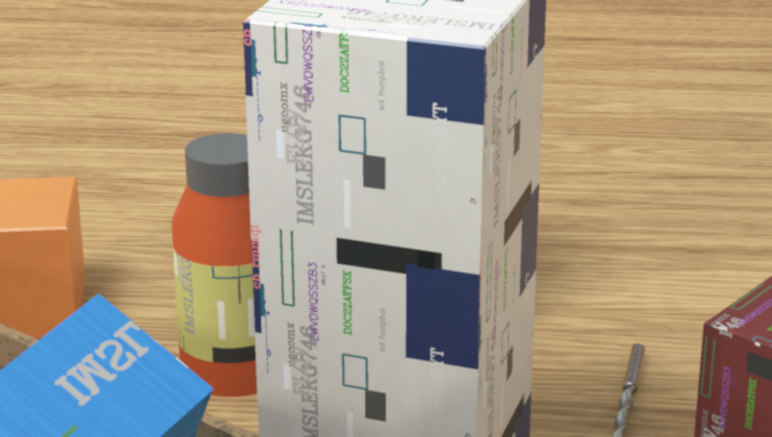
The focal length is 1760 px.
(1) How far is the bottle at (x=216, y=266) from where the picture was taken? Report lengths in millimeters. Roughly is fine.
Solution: 651 mm
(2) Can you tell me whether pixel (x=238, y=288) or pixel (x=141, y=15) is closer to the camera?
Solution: pixel (x=238, y=288)
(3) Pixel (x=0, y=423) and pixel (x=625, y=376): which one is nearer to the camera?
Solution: pixel (x=0, y=423)
